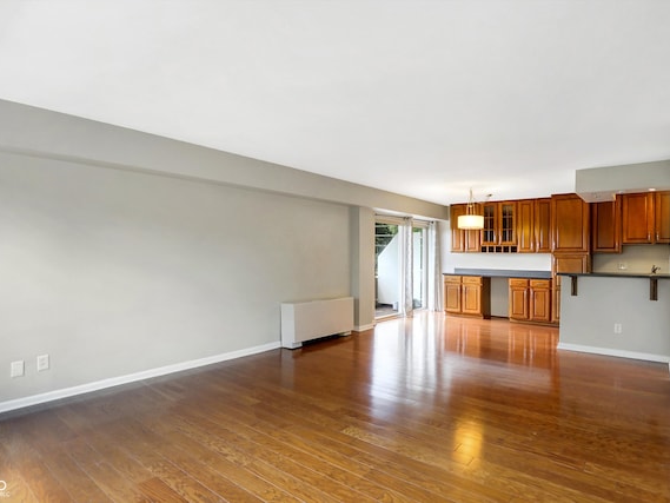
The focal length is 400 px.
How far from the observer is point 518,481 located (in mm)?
2307

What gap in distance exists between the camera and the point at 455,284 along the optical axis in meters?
8.47

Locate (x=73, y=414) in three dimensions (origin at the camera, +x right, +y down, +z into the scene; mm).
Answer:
(-2118, 1319, 3355)

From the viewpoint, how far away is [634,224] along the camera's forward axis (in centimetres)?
637

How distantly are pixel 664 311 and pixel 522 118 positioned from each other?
11.3ft

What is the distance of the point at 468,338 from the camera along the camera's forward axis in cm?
623

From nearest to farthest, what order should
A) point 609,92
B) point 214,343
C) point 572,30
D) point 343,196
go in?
point 572,30
point 609,92
point 214,343
point 343,196

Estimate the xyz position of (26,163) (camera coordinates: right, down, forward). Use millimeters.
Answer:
(-2591, -744, 3492)

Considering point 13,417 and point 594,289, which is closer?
point 13,417

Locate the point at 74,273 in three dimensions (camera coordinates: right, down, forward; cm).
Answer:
(-237, 20, 378)

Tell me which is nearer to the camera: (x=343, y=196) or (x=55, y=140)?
(x=55, y=140)

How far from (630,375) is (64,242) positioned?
5866 millimetres

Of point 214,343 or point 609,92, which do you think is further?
point 214,343

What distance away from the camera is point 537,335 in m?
6.48

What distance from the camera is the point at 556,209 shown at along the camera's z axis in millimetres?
7205

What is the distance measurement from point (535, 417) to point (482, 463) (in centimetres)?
95

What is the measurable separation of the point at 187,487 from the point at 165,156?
297 cm

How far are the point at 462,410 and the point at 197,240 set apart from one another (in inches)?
131

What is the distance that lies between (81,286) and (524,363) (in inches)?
191

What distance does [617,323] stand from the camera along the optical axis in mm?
5100

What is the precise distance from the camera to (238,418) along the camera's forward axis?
3.26 meters

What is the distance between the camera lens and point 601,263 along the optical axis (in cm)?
704

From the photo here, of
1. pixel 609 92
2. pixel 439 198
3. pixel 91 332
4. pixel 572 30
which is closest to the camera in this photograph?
pixel 572 30
